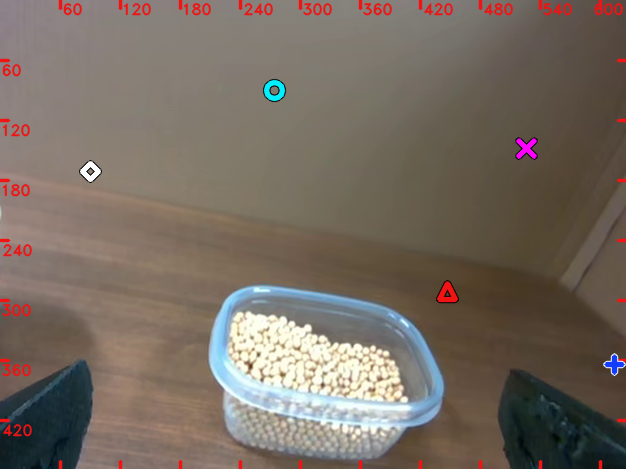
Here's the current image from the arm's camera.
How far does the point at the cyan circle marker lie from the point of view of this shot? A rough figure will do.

~55 cm

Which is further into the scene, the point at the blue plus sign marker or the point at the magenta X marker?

the point at the magenta X marker

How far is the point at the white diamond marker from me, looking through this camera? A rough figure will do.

~58 cm

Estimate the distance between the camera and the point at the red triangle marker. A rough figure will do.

~58 cm

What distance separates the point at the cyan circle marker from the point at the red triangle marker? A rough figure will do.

~36 cm

